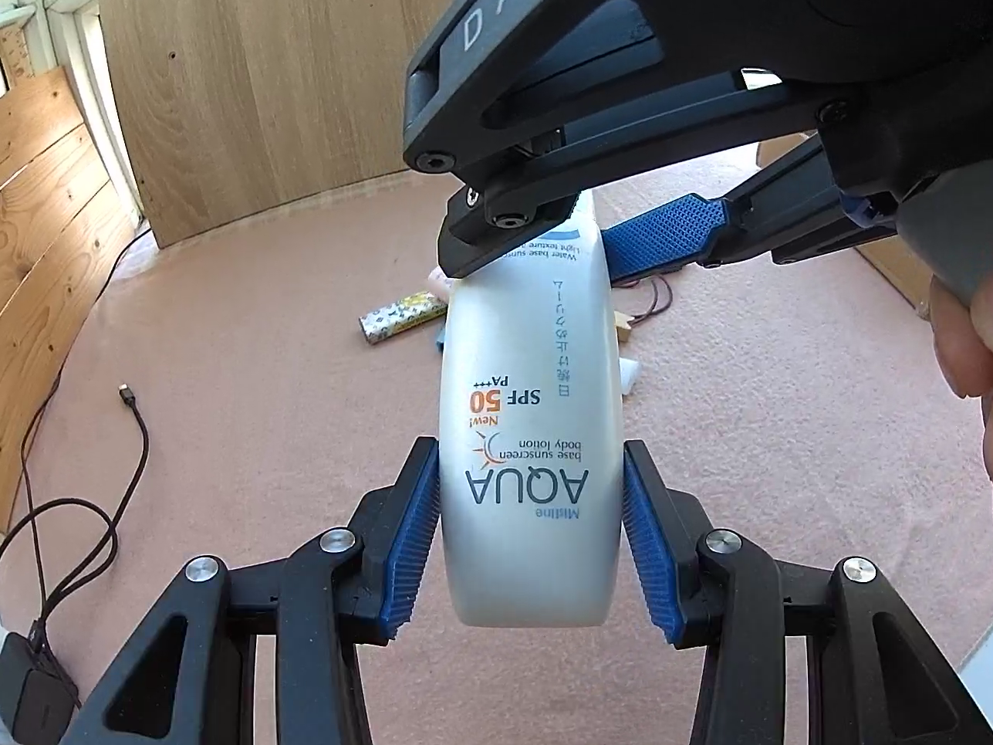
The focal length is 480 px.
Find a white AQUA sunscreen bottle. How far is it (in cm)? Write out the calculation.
Position in the image: (529, 416)
Edges: (440, 409), (621, 409)
Apparent span = 621 − 440 = 181 px
Physical span ≈ 4.3 cm
Distance = focal length × physical span ÷ apparent span = 480 × 4.3 ÷ 181 = 11.4 cm
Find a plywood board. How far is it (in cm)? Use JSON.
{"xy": [268, 1], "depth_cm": 34.4}
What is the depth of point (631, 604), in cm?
17.0
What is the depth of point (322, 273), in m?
0.353
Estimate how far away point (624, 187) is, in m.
0.416
